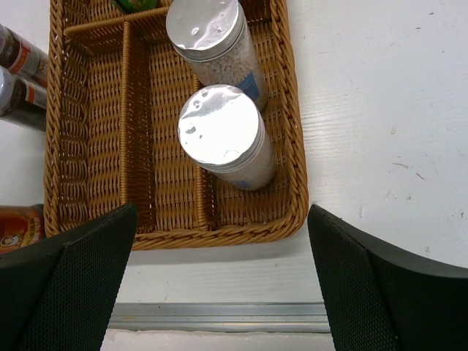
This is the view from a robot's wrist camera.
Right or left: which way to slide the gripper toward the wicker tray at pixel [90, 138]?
left

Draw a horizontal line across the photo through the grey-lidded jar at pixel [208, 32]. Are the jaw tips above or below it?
below

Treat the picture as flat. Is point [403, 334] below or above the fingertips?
below

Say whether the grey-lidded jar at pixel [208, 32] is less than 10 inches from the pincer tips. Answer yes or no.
yes

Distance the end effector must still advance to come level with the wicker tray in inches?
8 inches

